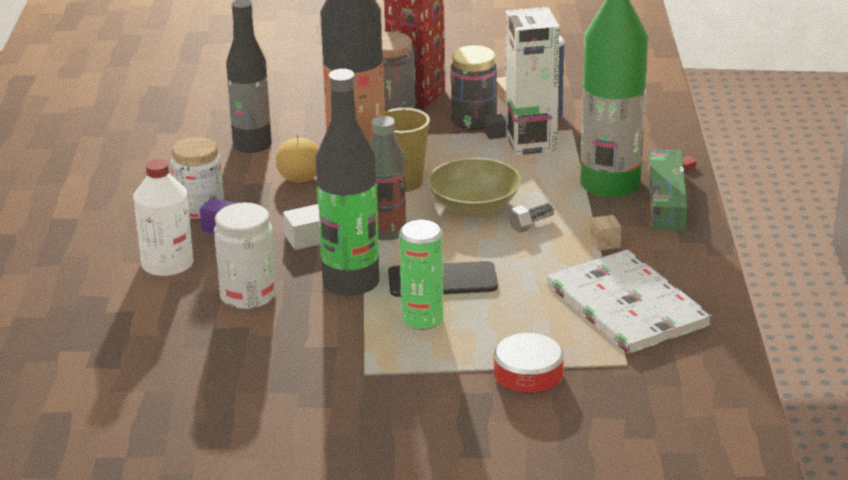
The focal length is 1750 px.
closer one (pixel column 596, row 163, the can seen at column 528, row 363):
can seen at column 528, row 363
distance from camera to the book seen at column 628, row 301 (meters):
2.24
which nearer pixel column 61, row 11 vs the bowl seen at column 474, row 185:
bowl seen at column 474, row 185
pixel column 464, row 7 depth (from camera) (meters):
3.11
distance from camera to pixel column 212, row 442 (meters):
2.03
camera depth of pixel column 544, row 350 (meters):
2.11
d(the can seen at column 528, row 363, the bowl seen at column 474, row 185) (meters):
0.49
